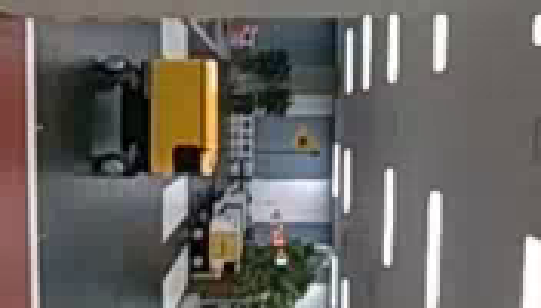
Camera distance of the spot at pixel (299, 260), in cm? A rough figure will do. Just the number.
963

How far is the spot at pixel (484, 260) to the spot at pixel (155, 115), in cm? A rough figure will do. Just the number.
274

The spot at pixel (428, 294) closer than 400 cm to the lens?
Nope

